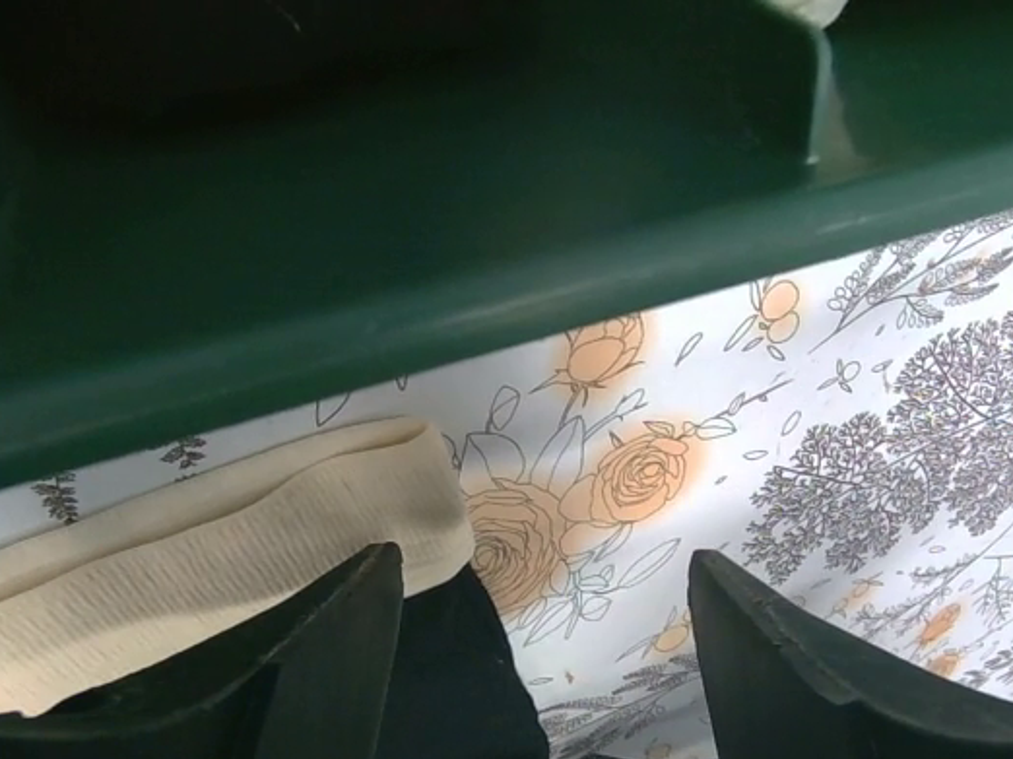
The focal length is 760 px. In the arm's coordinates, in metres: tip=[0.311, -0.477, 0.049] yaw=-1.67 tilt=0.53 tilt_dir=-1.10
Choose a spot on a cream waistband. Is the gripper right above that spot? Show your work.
Cream waistband: pixel (70, 610)
Going straight down, the gripper lands at: (491, 494)
Offset right in the picture ≈ -0.084 m
Offset up in the picture ≈ -0.002 m
Picture right, in the arm's axes = (cos(yaw), sin(yaw)) = (cos(-1.67), sin(-1.67)) = (-0.099, -0.995)
Picture up, in the arm's axes = (-sin(yaw), cos(yaw)) = (0.995, -0.099)
Move = offset right * picture right + offset up * picture up = -0.084 * (-0.099, -0.995) + (-0.002) * (0.995, -0.099) = (0.006, 0.084) m
Goal = tip + move = (0.311, -0.477) + (0.006, 0.084) = (0.317, -0.393) m
Length of the move = sqrt(0.006^2 + 0.084^2) = 0.084 m
Lined up (within 0.02 m)? 0.084 >= 0.02, so no
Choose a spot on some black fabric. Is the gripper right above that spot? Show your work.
Black fabric: pixel (462, 746)
Going straight down, the gripper lands at: (491, 494)
Offset right in the picture ≈ -0.013 m
Offset up in the picture ≈ -0.077 m
Picture right, in the arm's axes = (cos(yaw), sin(yaw)) = (cos(-1.67), sin(-1.67)) = (-0.099, -0.995)
Picture up, in the arm's axes = (-sin(yaw), cos(yaw)) = (0.995, -0.099)
Move = offset right * picture right + offset up * picture up = -0.013 * (-0.099, -0.995) + (-0.077) * (0.995, -0.099) = (-0.075, 0.021) m
Goal = tip + move = (0.311, -0.477) + (-0.075, 0.021) = (0.236, -0.456) m
Length of the move = sqrt((-0.075)^2 + 0.021^2) = 0.078 m
Lined up (within 0.02 m)? 0.078 >= 0.02, so no
